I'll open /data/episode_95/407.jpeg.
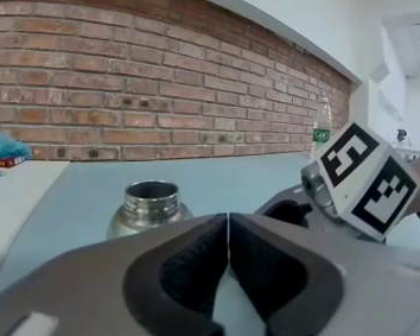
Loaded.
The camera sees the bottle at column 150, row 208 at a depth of 108 mm.
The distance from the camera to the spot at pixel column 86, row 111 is 482 mm.
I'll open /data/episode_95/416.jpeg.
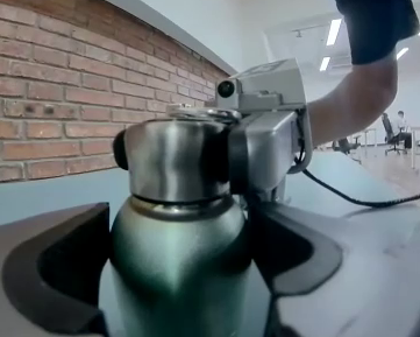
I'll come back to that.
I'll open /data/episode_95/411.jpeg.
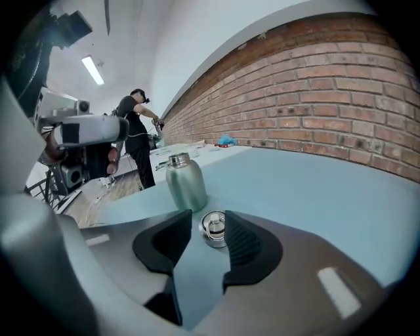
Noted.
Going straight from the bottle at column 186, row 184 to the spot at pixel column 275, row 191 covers 201 mm.
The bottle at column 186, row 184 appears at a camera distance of 174 mm.
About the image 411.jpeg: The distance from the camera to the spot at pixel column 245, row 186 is 249 mm.
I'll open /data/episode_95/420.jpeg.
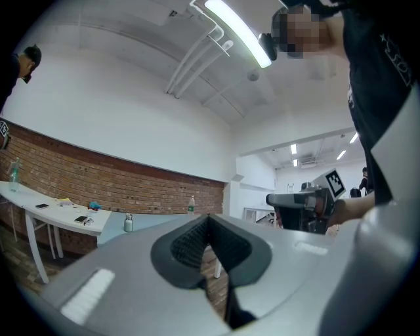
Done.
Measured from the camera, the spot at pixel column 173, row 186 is 1412 mm away.
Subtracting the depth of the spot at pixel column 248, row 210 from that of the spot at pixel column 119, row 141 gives -1792 mm.
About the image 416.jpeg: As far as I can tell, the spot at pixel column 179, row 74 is 854 mm from the camera.
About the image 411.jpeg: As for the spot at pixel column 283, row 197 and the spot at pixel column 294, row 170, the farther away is the spot at pixel column 294, row 170.
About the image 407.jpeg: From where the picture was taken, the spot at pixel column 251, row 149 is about 833 mm away.
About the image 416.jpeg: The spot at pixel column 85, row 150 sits 480 mm from the camera.
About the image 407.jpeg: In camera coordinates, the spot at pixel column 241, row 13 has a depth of 561 mm.
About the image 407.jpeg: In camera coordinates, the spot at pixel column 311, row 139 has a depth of 1067 mm.
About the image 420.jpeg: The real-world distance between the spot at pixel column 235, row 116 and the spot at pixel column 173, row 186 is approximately 2154 mm.
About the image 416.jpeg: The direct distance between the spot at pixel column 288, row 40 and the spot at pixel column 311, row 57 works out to 1377 mm.
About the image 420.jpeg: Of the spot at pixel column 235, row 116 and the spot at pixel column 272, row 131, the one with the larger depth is the spot at pixel column 235, row 116.
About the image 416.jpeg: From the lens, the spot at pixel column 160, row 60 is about 716 mm away.
